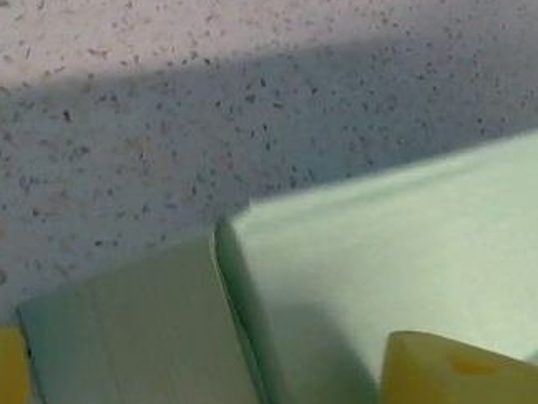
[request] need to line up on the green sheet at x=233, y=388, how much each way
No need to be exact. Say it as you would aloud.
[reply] four millimetres right, three millimetres down
